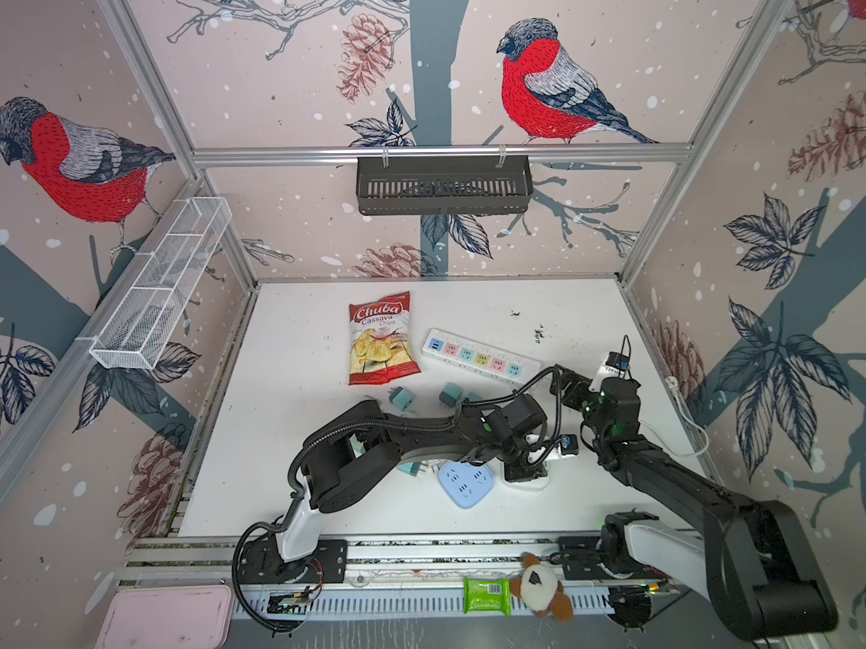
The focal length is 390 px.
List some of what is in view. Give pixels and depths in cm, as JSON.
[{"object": "red Chuba cassava chips bag", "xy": [381, 348], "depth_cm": 100.9}, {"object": "white power cable", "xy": [673, 381], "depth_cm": 102.0}, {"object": "blue square power socket", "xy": [465, 484], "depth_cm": 81.3}]
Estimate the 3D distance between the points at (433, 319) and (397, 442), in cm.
65.2
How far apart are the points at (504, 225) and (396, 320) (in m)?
0.422
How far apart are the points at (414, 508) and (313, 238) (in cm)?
77.7
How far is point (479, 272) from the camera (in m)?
1.261
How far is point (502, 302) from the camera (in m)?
1.169
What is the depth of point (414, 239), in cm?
117.5
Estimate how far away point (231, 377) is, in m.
1.023
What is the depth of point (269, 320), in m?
1.146
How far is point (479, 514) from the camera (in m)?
0.809
